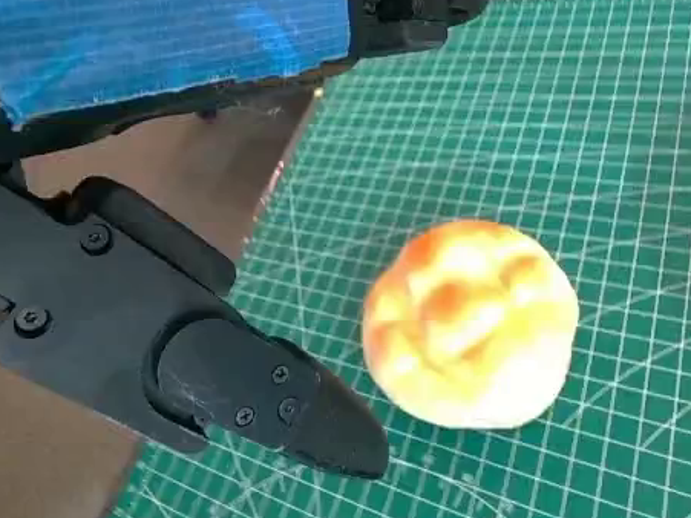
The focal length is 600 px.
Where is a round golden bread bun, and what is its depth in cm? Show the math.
Location: (469, 319)
Endpoints: (365, 305), (571, 343)
Span in the image = √((571 - 365)² + (343 - 305)²) = 209 px
True span ≈ 7.4 cm
Depth = focal length × true span / span in the image = 600 × 7.4 / 209 = 21.2 cm
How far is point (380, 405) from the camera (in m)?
0.244
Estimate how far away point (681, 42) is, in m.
0.291
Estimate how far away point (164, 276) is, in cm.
8.7
